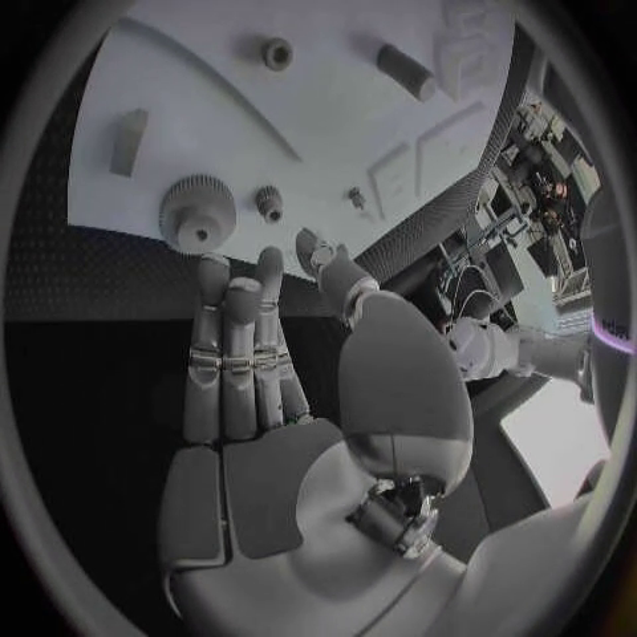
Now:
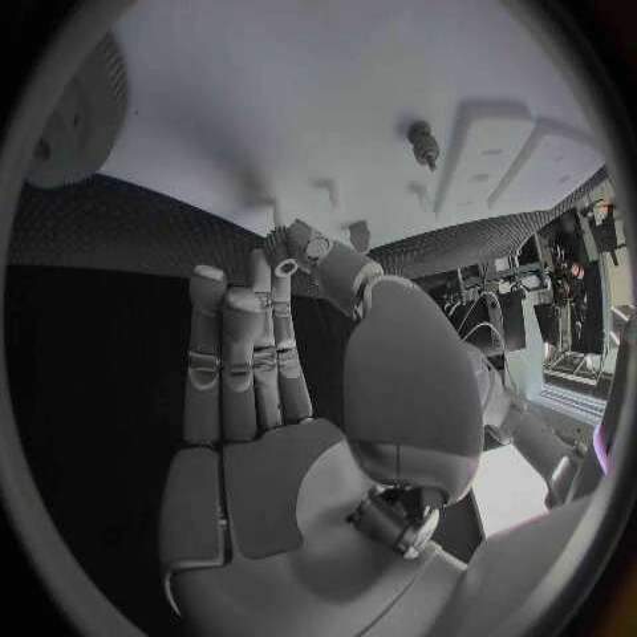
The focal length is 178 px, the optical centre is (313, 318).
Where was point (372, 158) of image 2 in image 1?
[335, 213]
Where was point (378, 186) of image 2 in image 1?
[343, 223]
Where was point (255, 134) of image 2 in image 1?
[282, 223]
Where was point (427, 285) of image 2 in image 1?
[420, 274]
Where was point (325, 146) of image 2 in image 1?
[312, 218]
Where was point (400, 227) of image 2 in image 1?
[366, 238]
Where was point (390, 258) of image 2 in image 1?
[370, 261]
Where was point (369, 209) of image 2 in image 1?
[342, 236]
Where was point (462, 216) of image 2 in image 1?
[406, 212]
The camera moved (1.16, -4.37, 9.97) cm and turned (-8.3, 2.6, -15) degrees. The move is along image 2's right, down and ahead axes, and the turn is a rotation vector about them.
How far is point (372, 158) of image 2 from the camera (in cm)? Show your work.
Match in image 1: (335, 213)
Lens distortion: too large to triangulate
Depth by eye ≈ 8.9 cm
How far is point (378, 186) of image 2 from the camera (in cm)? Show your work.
Match in image 1: (343, 223)
Lens distortion: too large to triangulate
Depth by eye ≈ 11.5 cm
